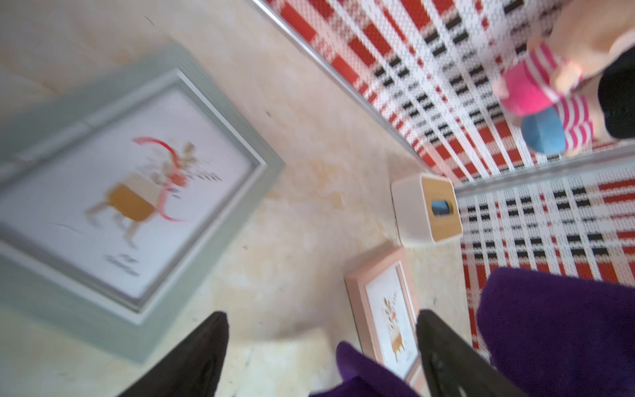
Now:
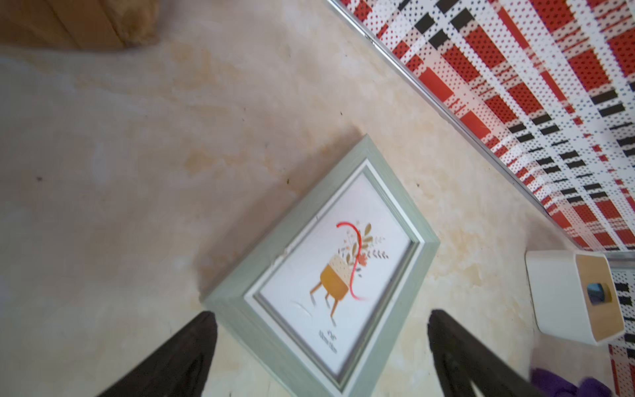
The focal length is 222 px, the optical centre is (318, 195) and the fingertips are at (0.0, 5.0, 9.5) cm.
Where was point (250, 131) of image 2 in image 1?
out of view
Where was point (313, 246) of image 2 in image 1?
[89, 160]
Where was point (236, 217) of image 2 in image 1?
out of view
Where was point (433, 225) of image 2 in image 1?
[286, 153]
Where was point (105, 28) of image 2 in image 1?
out of view
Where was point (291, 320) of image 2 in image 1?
[47, 245]
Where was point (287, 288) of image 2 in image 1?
[37, 206]
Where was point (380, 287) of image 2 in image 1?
[208, 209]
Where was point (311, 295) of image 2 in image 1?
[89, 216]
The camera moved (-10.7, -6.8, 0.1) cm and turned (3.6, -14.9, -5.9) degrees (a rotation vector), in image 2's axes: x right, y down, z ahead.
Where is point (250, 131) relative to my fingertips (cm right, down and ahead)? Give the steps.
Same point in image 1: out of view, so can't triangulate
Depth ≈ 18.9 cm
Right of the camera ≈ -5.8 cm
Down from the camera ≈ -5.1 cm
From the fingertips = (right, down, depth) − fingertips = (-5.8, -5.1, 18.9) − (0.0, 5.0, 9.5) = (-5.8, -10.1, 9.4) cm
Between the fingers? no
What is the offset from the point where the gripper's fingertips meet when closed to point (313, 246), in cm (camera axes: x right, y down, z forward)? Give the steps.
Same point in image 1: (89, 160)
Lens distortion: small
Without the rotation = (89, 160) rotated by (-3.6, 14.9, 5.9) degrees = (189, 163)
Shift in x = 189 − 313 = -124 px
Pixels from centre = 189 − 318 = -129 px
Depth = (focal length × move right − pixels from centre × move ahead) ÷ shift = (222 × (-10.7) − (-129) × 0.1) ÷ (-124) = (-2375.4 − (-12.9)) ÷ (-124) = -2362.5 ÷ (-124) = 19.1 cm
Right of the camera ≈ -0.5 cm
Down from the camera ≈ 4.1 cm
From the fingertips = (right, down, depth) − fingertips = (-0.5, 4.1, 19.1) − (0.0, 5.0, 9.5) = (-0.5, -0.9, 9.6) cm
Between the fingers? no
